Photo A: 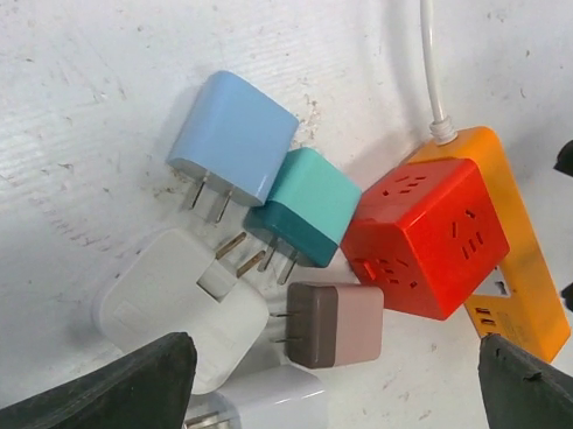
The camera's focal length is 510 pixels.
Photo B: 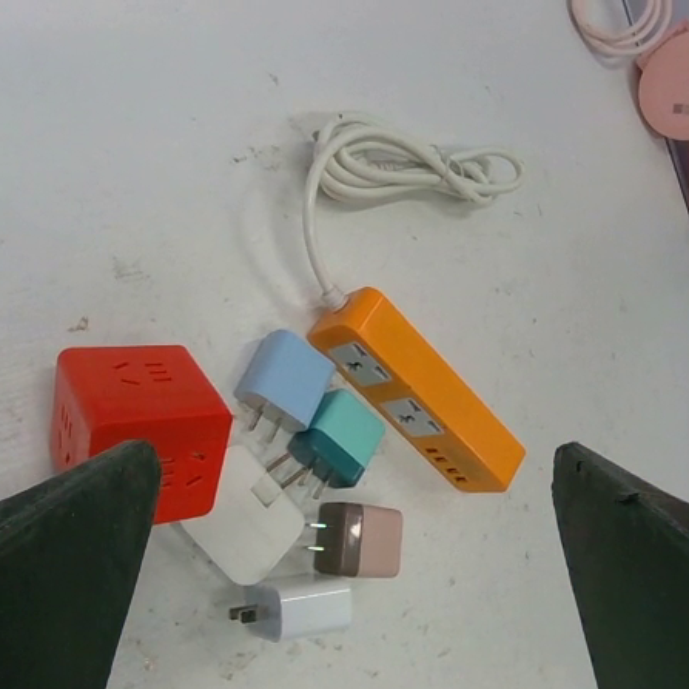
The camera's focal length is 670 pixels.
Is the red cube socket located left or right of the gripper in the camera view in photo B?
left
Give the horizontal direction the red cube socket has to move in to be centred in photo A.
left
